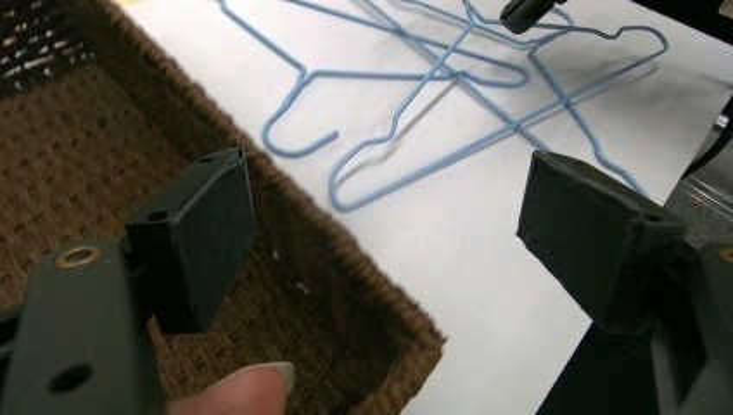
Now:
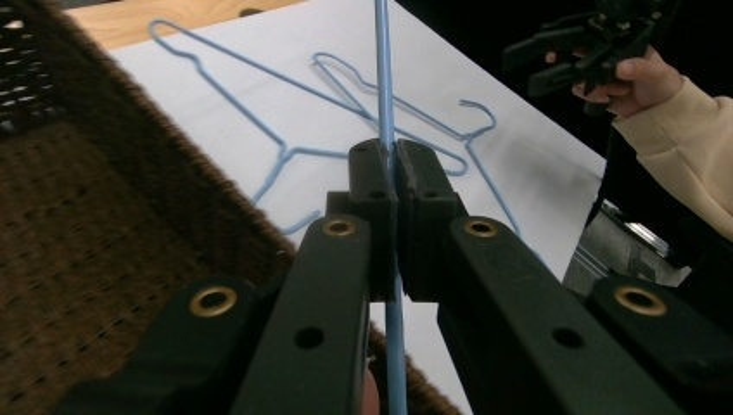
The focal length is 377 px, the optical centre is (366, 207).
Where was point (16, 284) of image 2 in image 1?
[41, 203]
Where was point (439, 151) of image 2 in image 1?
[490, 62]
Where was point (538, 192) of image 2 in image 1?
[632, 101]
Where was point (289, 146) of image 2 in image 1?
[309, 70]
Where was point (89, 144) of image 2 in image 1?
[113, 82]
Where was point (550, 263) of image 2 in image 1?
[646, 184]
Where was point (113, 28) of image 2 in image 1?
out of view
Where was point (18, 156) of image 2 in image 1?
[53, 97]
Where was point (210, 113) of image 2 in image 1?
[230, 46]
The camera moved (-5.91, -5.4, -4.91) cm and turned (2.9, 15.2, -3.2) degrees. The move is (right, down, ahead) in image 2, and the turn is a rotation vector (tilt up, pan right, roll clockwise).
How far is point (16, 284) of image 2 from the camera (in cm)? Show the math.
Match in image 1: (41, 203)
Lens distortion: small
Without the rotation = (41, 203) rotated by (-2.9, -15.2, 3.2) degrees = (-191, 196)
Parallax in x = -191 - 16 = -207 px
Pixels from centre = -191 - 366 = -557 px
Depth = (focal length * move right - pixels from centre * move ahead) / parallax = (377 * (-5.91) - (-557) * (-4.91)) / (-207) = (-2228.07 - 2734.87) / (-207) = -4962.94 / (-207) = 24.0 cm
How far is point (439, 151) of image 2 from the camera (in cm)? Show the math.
Match in image 1: (490, 62)
Lens distortion: small
Without the rotation = (490, 62) rotated by (-2.9, -15.2, 3.2) degrees = (391, 94)
Parallax in y = 94 - 151 = -57 px
Pixels from centre = 94 - 207 = -113 px
Depth = (focal length * move down - pixels from centre * move ahead) / parallax = (377 * (-5.4) - (-113) * (-4.91)) / (-57) = (-2035.8 - 554.83) / (-57) = -2590.63 / (-57) = 45.4 cm
